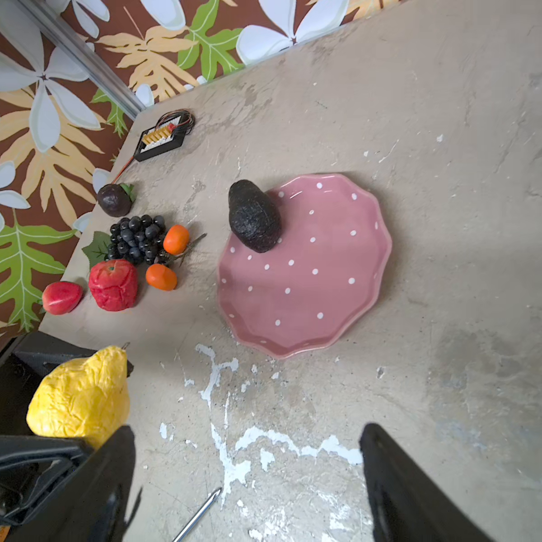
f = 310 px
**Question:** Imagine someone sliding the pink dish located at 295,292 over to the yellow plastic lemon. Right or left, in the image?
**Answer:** Left

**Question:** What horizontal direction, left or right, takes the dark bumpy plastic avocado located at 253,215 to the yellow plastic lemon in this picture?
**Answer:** Left

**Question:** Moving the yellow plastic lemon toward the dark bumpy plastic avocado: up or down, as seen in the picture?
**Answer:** Up

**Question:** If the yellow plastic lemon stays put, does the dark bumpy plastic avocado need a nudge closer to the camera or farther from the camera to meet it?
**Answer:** Closer

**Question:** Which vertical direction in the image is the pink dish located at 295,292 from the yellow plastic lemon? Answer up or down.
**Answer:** Up

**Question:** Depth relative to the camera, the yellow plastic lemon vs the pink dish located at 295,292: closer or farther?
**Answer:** Closer

